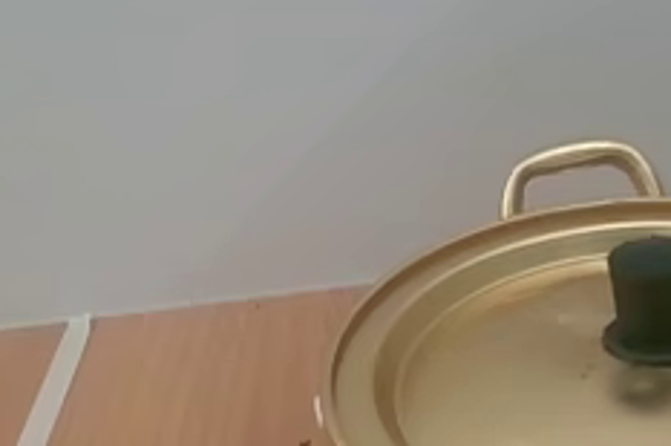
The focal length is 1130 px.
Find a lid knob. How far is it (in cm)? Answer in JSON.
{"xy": [660, 329], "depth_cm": 27.6}
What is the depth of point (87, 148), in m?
0.46
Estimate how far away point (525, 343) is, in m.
0.30
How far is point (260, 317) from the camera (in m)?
0.49
